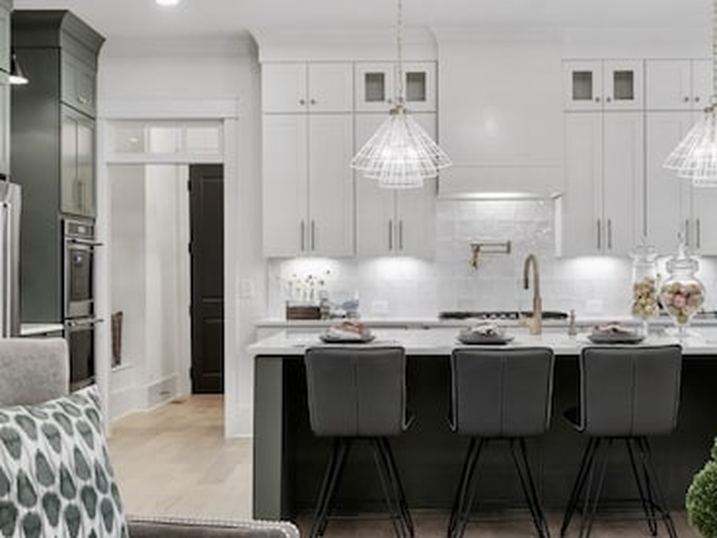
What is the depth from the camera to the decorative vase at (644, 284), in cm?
438.3
